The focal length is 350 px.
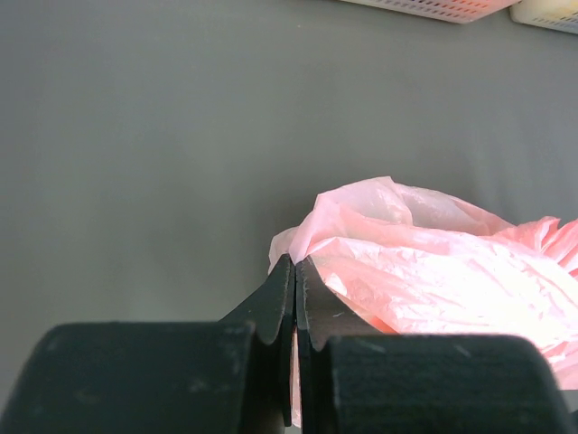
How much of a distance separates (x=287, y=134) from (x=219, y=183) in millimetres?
78

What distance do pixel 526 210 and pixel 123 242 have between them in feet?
1.42

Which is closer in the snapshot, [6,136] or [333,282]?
[333,282]

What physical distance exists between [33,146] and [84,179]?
0.128 feet

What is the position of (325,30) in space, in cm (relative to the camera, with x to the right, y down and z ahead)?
(3.2, -18.6, 34.7)

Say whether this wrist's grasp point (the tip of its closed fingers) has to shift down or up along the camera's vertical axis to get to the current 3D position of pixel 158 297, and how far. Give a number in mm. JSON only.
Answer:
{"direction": "down", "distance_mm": 40}

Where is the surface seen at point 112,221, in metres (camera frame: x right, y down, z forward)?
(-0.131, 0.002, 0.254)

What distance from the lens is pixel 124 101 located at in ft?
0.88

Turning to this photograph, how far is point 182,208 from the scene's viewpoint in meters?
0.27

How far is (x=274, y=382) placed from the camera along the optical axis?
5.1cm

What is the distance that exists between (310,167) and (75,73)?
0.20 metres

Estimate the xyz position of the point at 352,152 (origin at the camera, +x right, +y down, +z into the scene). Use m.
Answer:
(0.056, -0.062, 0.338)

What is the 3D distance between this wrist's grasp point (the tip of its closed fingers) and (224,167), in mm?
164

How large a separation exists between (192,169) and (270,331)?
0.23m

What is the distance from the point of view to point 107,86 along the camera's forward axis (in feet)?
0.88

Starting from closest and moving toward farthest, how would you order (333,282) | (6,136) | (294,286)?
1. (294,286)
2. (333,282)
3. (6,136)

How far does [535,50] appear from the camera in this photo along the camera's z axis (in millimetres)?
468

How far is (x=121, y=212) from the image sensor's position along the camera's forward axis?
25.7cm

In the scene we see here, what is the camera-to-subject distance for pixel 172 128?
0.28 metres

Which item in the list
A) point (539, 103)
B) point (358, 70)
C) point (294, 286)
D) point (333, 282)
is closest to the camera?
point (294, 286)

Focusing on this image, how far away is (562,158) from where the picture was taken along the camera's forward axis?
0.46 m

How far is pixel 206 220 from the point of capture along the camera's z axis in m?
0.28

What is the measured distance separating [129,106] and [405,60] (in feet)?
0.93

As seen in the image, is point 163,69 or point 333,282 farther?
point 163,69

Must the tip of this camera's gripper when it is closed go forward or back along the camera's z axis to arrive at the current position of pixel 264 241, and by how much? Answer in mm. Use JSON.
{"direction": "forward", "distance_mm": 144}

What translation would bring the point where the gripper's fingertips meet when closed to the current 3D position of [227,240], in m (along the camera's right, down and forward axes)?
(-0.054, -0.001, 0.133)

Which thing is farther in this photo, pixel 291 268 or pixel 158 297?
pixel 158 297
